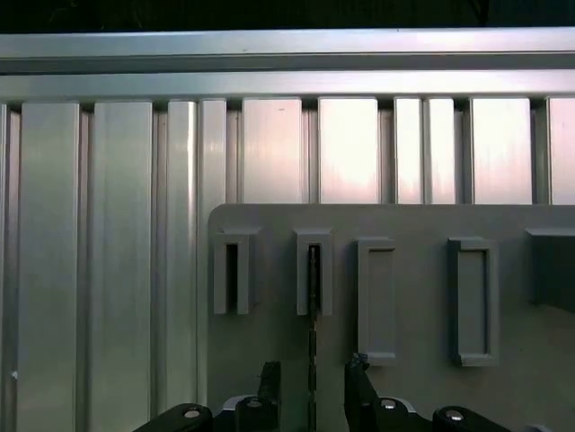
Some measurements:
camera depth of the grey tray at (412, 220): 18 centimetres
the grey tray at (412, 220) to the spot at pixel (487, 237) dist: 4 centimetres
straight-line distance the spot at pixel (185, 17) to the spot at pixel (181, 47): 94 centimetres
viewer distance to the spot at pixel (185, 17): 97 centimetres
line length the spot at pixel (435, 150) to the spot at pixel (36, 42): 22 centimetres
camera range to the spot at pixel (487, 237): 18 centimetres
true distance the spot at pixel (147, 67) to the spot at pixel (409, 49): 14 centimetres
